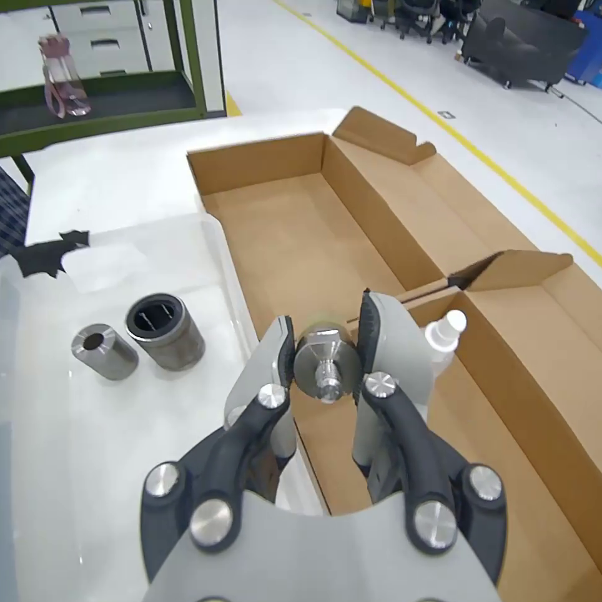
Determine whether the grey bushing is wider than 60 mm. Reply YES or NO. NO.
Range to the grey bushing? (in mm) 262 mm.
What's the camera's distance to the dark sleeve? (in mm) 255 mm.
